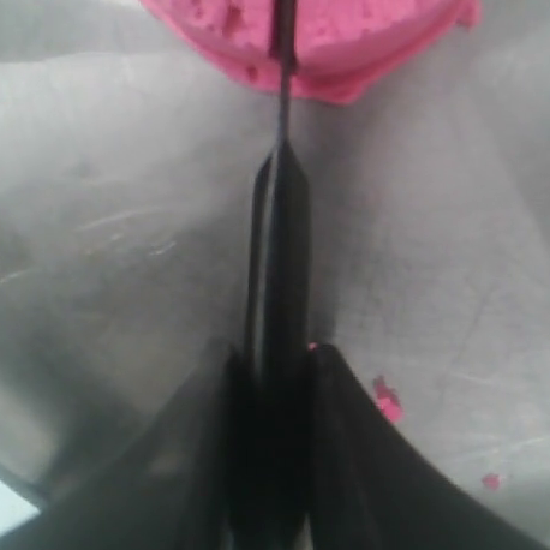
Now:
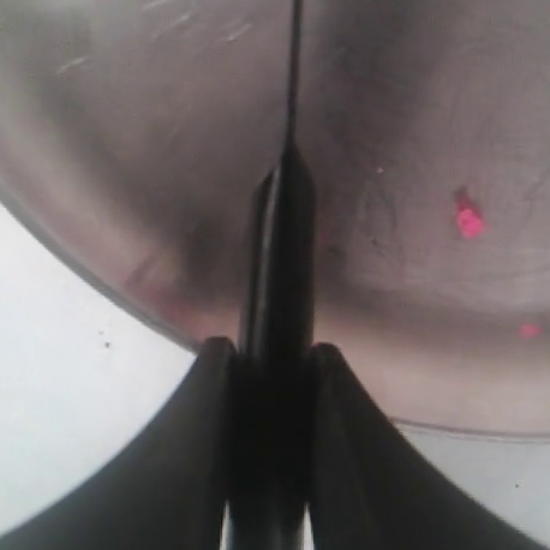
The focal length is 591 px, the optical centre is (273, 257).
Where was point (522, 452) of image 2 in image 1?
out of view
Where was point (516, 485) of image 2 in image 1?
out of view
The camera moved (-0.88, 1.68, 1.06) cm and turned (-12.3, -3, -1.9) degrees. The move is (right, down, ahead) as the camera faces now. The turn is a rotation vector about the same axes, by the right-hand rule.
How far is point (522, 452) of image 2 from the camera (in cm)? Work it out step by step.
Match in image 1: out of view, so can't triangulate
Depth ≈ 14.9 cm
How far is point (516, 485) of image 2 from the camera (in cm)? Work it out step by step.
Match in image 1: out of view, so can't triangulate
Depth ≈ 15.3 cm
